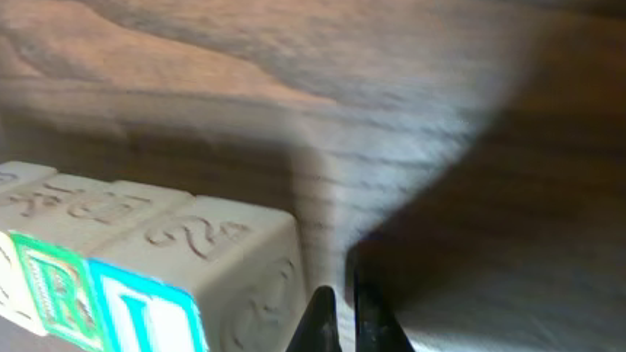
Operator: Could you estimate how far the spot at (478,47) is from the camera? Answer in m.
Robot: Depth: 0.07m.
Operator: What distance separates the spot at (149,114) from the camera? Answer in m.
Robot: The spot at (149,114) sits about 0.12m away.
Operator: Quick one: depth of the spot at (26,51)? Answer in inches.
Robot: I'd say 5in.
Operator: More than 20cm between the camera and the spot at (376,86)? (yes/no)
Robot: no
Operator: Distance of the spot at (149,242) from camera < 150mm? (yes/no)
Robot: yes
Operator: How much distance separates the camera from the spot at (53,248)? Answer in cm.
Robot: Maybe 10cm.
